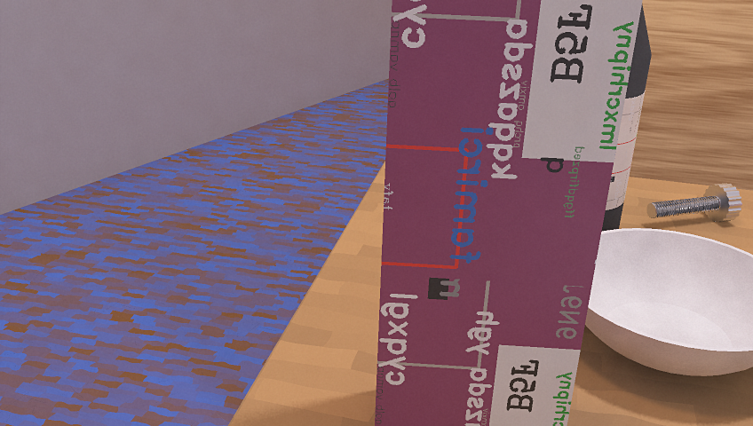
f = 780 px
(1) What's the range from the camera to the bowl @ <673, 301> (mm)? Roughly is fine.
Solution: Around 470 mm
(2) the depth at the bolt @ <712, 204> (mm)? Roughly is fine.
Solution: Around 575 mm
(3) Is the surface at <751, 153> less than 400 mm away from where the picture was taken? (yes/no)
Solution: No
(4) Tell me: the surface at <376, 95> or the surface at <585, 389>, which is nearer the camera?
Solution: The surface at <585, 389>
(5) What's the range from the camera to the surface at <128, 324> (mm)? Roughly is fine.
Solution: Around 1992 mm
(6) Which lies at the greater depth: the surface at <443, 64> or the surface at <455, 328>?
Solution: The surface at <455, 328>
